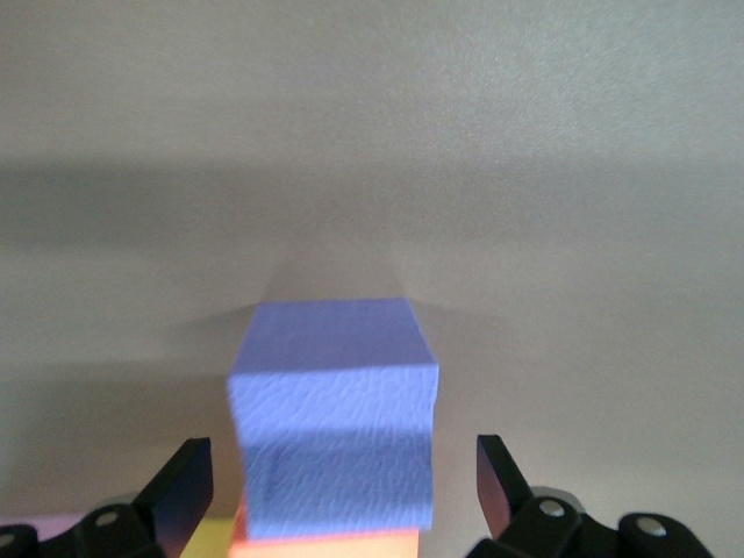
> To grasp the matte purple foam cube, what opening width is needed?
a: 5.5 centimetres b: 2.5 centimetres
a: 5.5 centimetres
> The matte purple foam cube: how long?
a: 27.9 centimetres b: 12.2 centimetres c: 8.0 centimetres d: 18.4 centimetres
c: 8.0 centimetres
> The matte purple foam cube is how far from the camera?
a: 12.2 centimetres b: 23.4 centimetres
a: 12.2 centimetres
